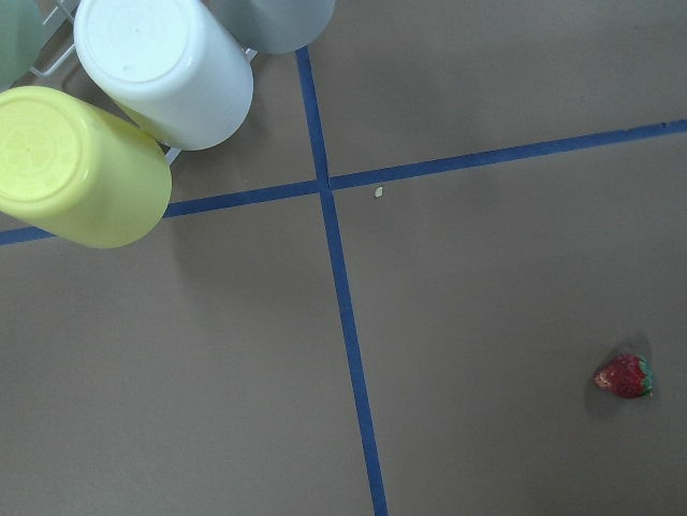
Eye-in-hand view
farther of point (114, 137) and point (543, 92) - point (543, 92)
point (574, 326) camera range - 37.5 centimeters
depth of point (521, 367) - 37.3 centimeters
depth of point (457, 461) - 37.0 centimeters
point (37, 290) range from camera - 36.1 centimeters
